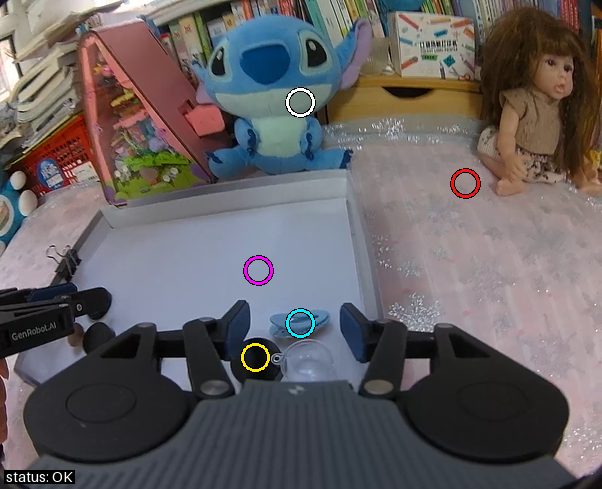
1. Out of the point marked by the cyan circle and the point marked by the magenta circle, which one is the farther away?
The point marked by the magenta circle
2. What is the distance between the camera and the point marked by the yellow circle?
About 16.1cm
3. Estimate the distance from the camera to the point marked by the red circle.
About 26.9cm
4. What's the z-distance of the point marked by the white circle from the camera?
About 26.2cm
